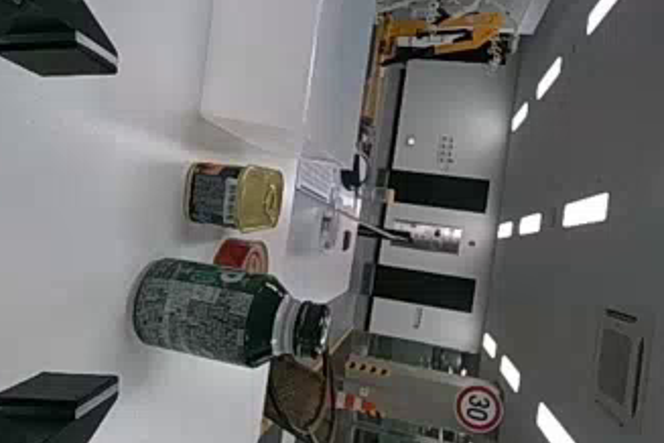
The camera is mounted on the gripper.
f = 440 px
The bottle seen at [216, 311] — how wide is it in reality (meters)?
about 0.061 meters
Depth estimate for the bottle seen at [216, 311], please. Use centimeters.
about 28.8 centimeters
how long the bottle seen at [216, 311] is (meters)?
about 0.137 meters
